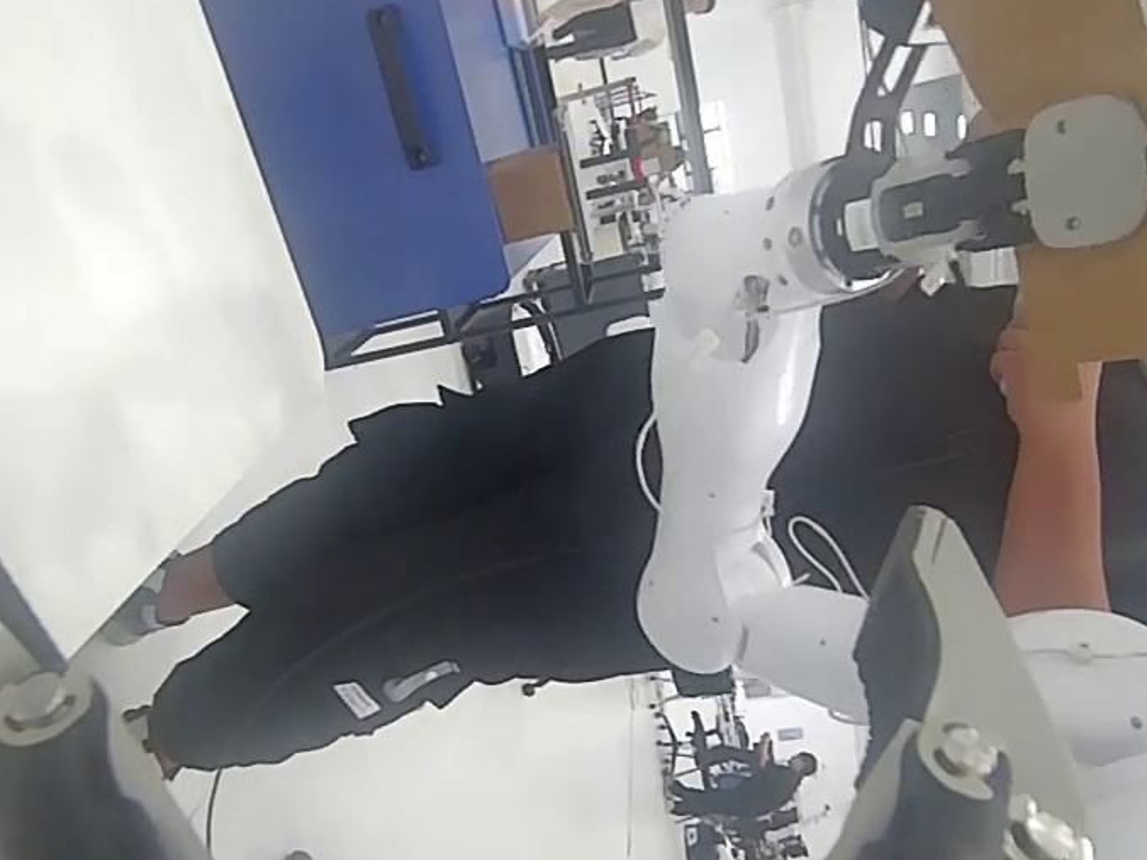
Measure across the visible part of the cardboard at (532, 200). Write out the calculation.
Actual size ≈ 9.5 cm
Edge pixels: (520, 152), (541, 236)
Size in the image = √((541 − 520)² + (236 − 152)²) = 87 px
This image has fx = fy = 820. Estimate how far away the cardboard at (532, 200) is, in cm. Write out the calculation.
Distance = focal length × actual size ÷ size in the image = 820 × 9.5 ÷ 87 = 89.5 cm
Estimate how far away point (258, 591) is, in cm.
110.9
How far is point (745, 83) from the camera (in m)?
6.434
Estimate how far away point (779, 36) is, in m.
6.319
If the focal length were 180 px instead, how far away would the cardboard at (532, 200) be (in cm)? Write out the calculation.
Distance = focal length × actual size ÷ size in the image = 180 × 9.5 ÷ 87 = 19.7 cm
